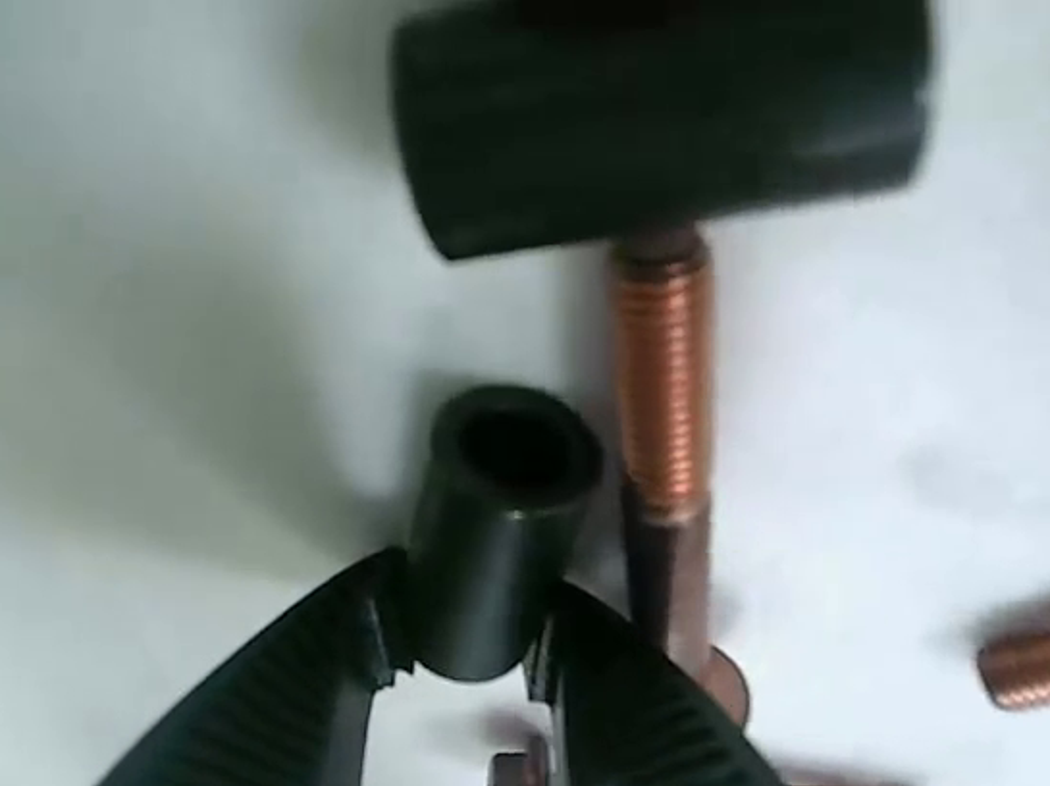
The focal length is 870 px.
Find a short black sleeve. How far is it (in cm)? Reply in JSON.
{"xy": [496, 530], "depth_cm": 9.7}
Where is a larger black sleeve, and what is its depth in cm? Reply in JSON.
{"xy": [657, 116], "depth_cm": 6.6}
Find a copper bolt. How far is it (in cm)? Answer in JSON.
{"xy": [661, 382], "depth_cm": 8.8}
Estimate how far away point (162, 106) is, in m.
0.082
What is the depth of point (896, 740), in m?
0.144
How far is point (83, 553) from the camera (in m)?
0.132
